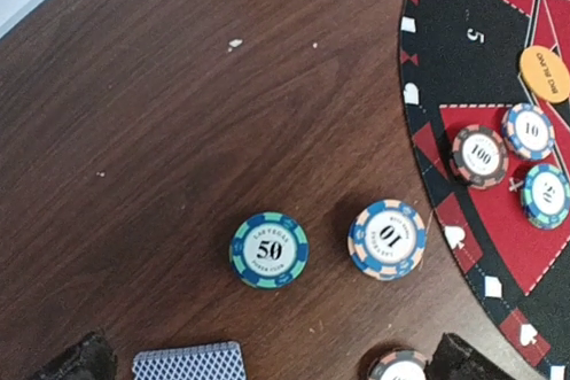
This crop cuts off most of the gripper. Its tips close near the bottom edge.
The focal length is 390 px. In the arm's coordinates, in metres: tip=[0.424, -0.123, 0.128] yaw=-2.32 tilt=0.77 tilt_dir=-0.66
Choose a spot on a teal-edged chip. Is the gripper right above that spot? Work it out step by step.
Teal-edged chip: at (268, 250)
Where the gripper would land: (288, 326)
Offset right in the image ≈ -0.010 m
Offset up in the image ≈ 0.041 m
Image right, in the arm's axes = (cos(yaw), sin(yaw)) = (cos(-2.32), sin(-2.32)) = (-0.681, -0.732)
Image up, in the arm's axes = (-sin(yaw), cos(yaw)) = (0.732, -0.681)
Move = offset right * image right + offset up * image up = -0.010 * (-0.681, -0.732) + 0.041 * (0.732, -0.681) = (0.037, -0.021) m
Goal = tip + move = (0.424, -0.123) + (0.037, -0.021) = (0.461, -0.144) m
Length of the move = sqrt(0.037^2 + (-0.021)^2) = 0.043 m
Lined up (within 0.02 m)? 0.043 >= 0.02, so no
